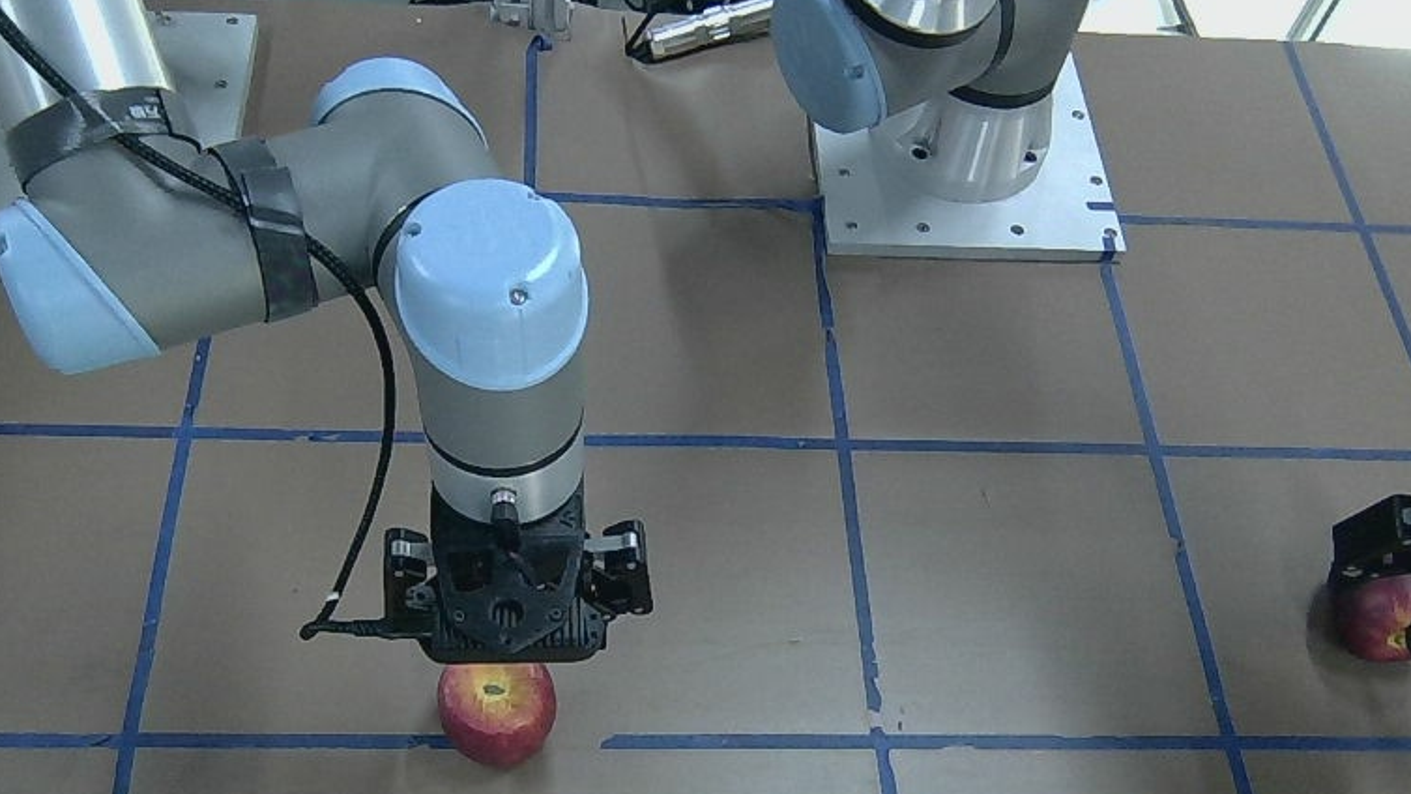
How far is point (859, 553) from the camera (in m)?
0.94
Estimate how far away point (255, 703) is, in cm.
86.0
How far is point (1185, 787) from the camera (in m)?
0.86
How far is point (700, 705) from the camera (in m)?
0.87
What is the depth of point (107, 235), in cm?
54.6
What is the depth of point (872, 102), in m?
0.91
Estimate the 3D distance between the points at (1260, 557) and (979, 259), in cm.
32.6
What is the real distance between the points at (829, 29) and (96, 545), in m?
0.62
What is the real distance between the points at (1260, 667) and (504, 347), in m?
0.64
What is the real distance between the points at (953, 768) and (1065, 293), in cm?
43.9
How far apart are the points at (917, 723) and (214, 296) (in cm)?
53.3
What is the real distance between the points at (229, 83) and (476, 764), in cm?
66.0
